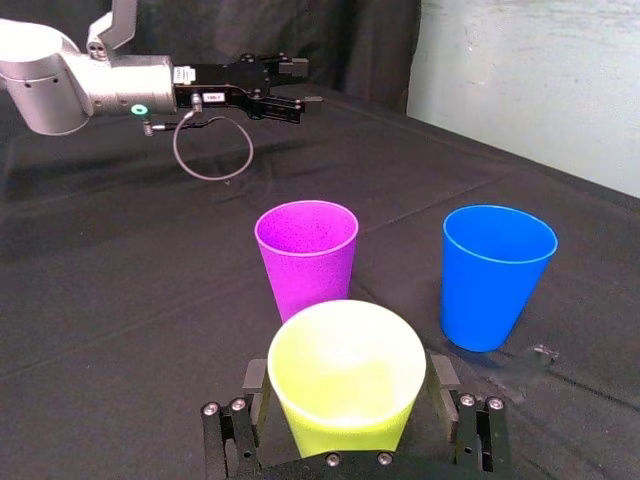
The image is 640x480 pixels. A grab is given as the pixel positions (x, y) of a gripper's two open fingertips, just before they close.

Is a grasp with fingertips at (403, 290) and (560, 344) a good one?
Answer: No

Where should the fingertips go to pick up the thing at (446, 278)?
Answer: [[422, 252], [562, 287]]

